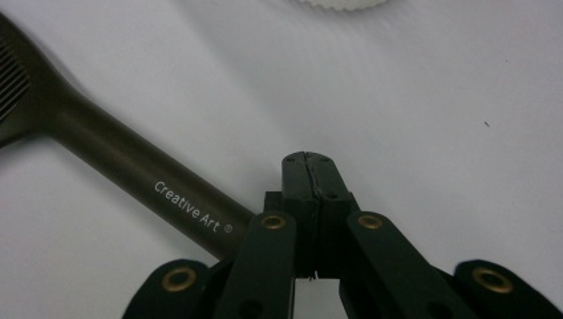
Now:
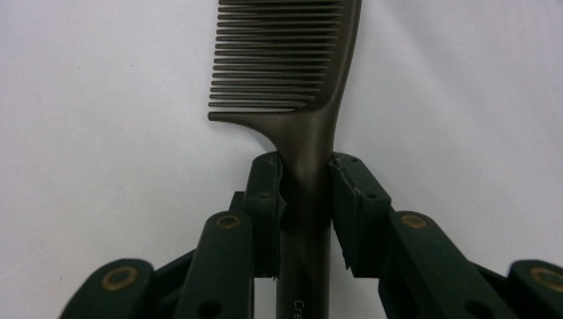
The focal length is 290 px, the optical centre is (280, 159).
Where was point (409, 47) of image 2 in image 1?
[202, 44]
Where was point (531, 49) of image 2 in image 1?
[300, 52]
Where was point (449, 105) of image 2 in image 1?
[234, 86]
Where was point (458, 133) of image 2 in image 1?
[242, 107]
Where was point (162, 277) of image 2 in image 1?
on the gripper
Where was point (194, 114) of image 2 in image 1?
out of view
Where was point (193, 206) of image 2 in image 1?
out of view
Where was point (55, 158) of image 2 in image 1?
out of view
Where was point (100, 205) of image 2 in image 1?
out of view
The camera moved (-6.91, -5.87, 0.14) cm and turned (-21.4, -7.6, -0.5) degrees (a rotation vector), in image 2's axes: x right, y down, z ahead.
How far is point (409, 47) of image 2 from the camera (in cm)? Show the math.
In image 1: (202, 44)
Lens distortion: small
Without the rotation = (202, 44) rotated by (21.4, 7.6, 0.5) degrees = (229, -106)
Shift in x = 229 - 409 = -180 px
Pixels from centre = 229 - 280 = -51 px
Depth = (focal length * move right - pixels from centre * move ahead) / shift = (290 * (-6.91) - (-51) * 0.14) / (-180) = (-2003.9 - (-7.14)) / (-180) = -1996.76 / (-180) = 11.1 cm
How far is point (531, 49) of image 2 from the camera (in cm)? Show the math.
In image 1: (300, 52)
Lens distortion: small
Without the rotation = (300, 52) rotated by (21.4, 7.6, 0.5) degrees = (352, -103)
Shift in x = 352 - 531 = -179 px
Pixels from centre = 352 - 280 = 72 px
Depth = (focal length * move right - pixels from centre * move ahead) / shift = (290 * (-6.91) - 72 * 0.14) / (-179) = (-2003.9 - 10.08) / (-179) = -2013.98 / (-179) = 11.3 cm
